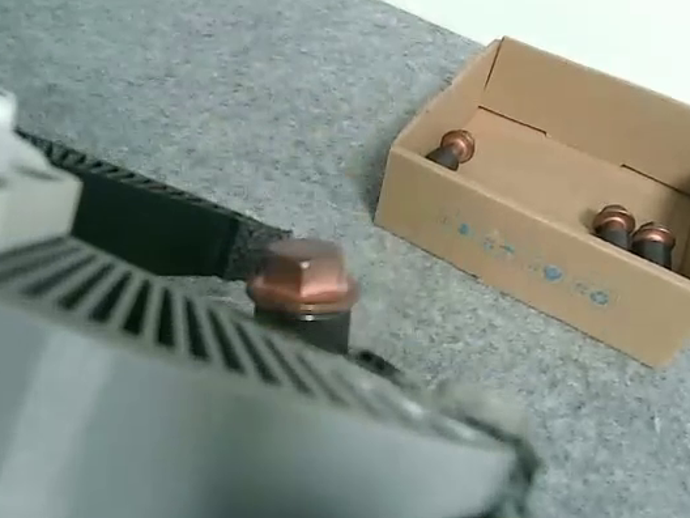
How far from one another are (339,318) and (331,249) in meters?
0.012

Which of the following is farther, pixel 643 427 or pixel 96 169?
pixel 643 427

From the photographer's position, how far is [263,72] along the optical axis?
39.0 centimetres

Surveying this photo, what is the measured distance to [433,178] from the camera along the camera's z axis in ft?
0.863

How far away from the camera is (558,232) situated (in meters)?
0.253

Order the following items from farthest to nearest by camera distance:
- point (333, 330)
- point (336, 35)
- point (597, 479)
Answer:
1. point (336, 35)
2. point (597, 479)
3. point (333, 330)

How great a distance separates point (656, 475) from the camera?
0.773 ft

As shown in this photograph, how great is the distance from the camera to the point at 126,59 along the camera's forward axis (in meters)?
0.377

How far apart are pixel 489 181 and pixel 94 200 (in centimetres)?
26.6

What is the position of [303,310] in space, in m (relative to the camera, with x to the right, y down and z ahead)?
(-0.007, 0.009, 0.098)

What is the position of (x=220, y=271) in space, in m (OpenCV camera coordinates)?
(-0.028, 0.003, 0.130)

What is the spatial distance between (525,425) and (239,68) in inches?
11.13

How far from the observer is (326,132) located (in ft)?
1.167

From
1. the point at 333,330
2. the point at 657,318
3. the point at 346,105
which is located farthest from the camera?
the point at 346,105

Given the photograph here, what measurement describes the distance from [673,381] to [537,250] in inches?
3.31

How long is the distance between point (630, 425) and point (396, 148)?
153mm

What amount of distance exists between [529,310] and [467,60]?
0.234 metres

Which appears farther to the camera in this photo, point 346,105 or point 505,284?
point 346,105

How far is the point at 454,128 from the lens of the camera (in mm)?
360

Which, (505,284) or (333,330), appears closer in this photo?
(333,330)

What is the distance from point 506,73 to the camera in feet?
1.220

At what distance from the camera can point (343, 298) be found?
10.1 centimetres

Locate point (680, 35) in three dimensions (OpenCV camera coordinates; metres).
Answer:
(0.217, -0.144, 0.385)
